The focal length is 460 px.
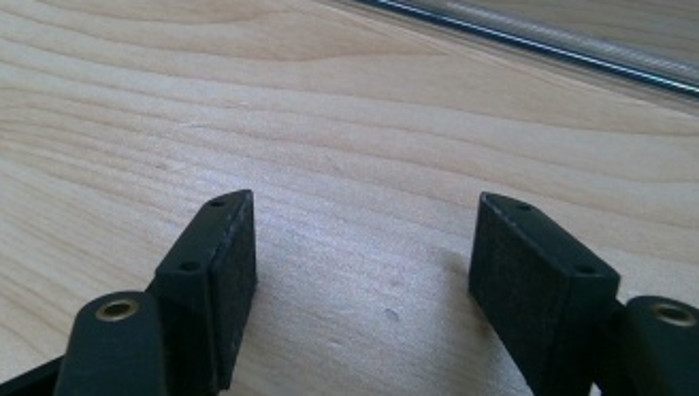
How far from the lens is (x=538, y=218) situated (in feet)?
0.274

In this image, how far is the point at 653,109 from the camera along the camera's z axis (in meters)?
0.139

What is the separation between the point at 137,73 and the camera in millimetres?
138

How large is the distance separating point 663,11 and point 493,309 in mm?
136

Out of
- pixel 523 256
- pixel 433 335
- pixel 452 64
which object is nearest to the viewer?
pixel 523 256

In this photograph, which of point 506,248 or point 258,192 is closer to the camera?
point 506,248

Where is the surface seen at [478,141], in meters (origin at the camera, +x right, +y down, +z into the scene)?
(0.035, -0.015, 0.130)

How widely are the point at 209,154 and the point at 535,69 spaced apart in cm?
10.1

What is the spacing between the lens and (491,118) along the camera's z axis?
0.442 feet

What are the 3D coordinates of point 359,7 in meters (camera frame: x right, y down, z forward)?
(0.003, -0.064, 0.158)

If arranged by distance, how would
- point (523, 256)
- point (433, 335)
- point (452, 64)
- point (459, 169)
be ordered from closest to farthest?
point (523, 256)
point (433, 335)
point (459, 169)
point (452, 64)

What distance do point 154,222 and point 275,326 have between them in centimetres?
4.1

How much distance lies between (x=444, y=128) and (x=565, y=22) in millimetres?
65

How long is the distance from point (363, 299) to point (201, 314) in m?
0.047

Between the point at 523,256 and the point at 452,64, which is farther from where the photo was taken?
the point at 452,64

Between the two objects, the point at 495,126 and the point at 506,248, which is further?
the point at 495,126

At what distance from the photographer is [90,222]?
0.111m

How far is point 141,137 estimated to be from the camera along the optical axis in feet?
0.413

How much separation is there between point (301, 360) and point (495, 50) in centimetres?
11.2

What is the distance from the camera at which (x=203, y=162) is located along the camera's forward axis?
0.122 meters

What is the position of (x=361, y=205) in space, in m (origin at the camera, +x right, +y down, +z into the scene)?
(0.003, 0.002, 0.118)

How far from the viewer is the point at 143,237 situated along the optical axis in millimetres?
110

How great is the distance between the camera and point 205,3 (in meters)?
0.156
